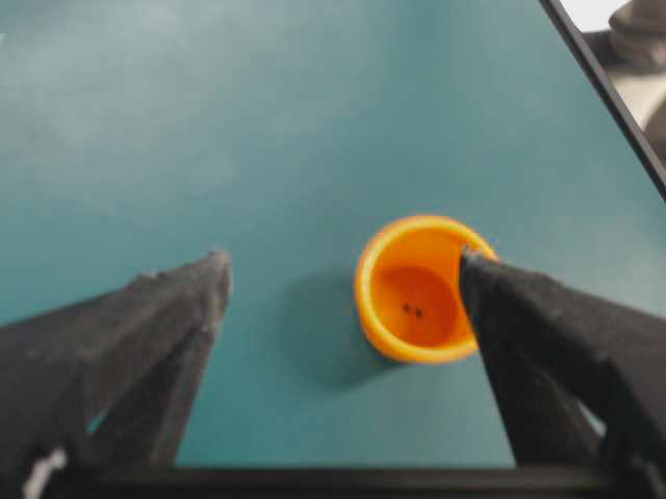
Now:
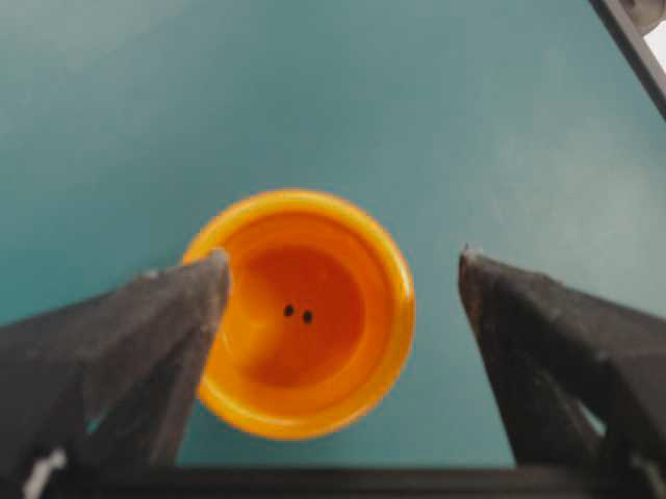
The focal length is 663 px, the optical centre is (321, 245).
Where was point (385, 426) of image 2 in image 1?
[463, 402]
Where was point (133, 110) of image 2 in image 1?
[311, 173]
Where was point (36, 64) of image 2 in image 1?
[251, 138]
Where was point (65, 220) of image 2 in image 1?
[259, 237]
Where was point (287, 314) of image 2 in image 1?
[405, 311]
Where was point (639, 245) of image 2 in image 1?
[651, 302]
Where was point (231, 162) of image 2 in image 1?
[372, 213]
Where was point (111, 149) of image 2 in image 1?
[294, 196]
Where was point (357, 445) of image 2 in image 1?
[442, 412]
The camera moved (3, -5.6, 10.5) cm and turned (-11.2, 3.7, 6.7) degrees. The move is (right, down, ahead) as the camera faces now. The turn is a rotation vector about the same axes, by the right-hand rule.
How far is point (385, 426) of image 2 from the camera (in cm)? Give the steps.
Match in image 1: (463, 402)
Lens distortion: small
Without the rotation = (463, 402) rotated by (11.2, -3.7, -6.7) degrees = (425, 254)
Shift in y = 254 - 426 = -172 px
Pixels from centre = 254 - 245 = 9 px
Depth = (focal length * move down - pixels from centre * move ahead) / shift = (663 * (-5.6) - 9 * 10.5) / (-172) = (-3712.8 - 94.5) / (-172) = -3807.3 / (-172) = 22.1 cm
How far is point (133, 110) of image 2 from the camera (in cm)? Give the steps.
Match in image 1: (311, 173)
Lens distortion: small
Without the rotation = (311, 173) rotated by (11.2, -3.7, -6.7) degrees = (250, 41)
Shift in x = 250 - 133 = 117 px
Pixels from centre = 250 - 321 = -71 px
Depth = (focal length * move right - pixels from centre * move ahead) / shift = (663 * 3 - (-71) * 10.5) / 117 = (1989 - (-745.5)) / 117 = 2734.5 / 117 = 23.4 cm
